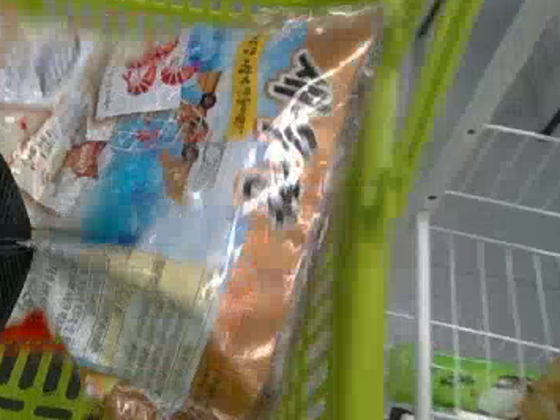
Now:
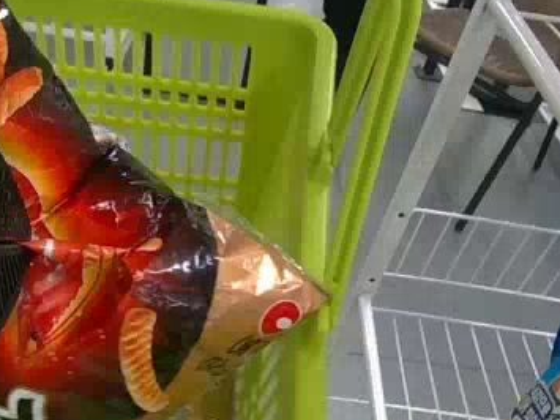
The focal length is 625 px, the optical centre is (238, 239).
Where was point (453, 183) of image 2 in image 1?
[544, 85]
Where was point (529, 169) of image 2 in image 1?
out of view
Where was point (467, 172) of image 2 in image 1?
out of view
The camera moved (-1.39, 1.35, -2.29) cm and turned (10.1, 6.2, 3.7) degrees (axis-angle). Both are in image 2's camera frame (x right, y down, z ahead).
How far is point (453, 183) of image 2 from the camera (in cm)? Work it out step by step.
Match in image 1: (544, 85)
Lens distortion: small
With the camera's turn undone = (544, 85) rotated by (-10.1, -6.2, -3.7) degrees = (450, 186)
Shift in x = 450 - 453 = -3 px, too small to triangulate
Depth by eye ≈ 196.5 cm
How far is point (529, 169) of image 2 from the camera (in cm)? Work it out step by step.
Match in image 1: out of view, so can't triangulate
Depth by eye ≈ 209.9 cm
